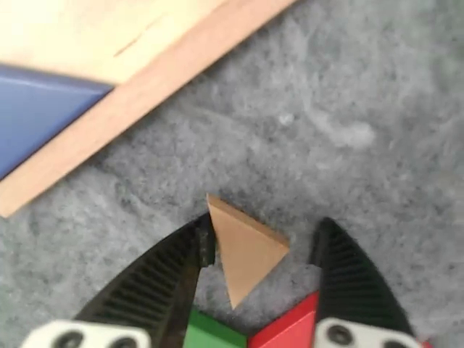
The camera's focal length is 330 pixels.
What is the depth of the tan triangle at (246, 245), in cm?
12.0
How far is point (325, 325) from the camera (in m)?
0.076
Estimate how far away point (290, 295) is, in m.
0.134
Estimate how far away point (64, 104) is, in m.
0.092
